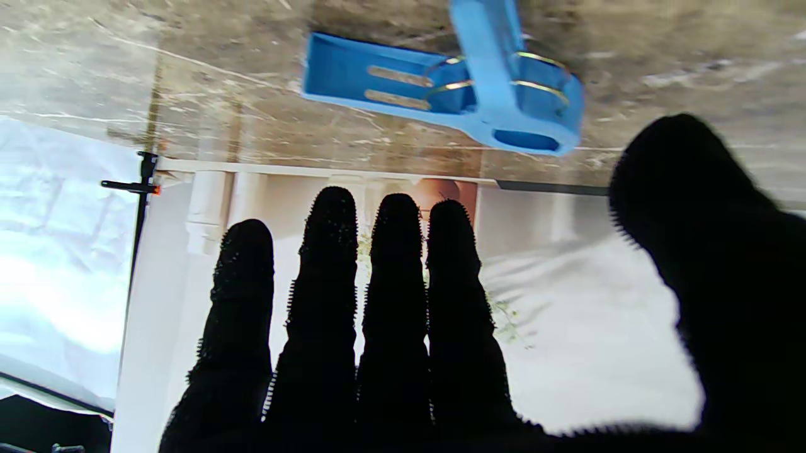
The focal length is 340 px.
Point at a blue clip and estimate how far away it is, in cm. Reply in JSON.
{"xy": [499, 93], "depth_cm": 13.3}
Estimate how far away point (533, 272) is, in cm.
54.7
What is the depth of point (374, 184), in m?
0.583
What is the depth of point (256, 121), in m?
0.308
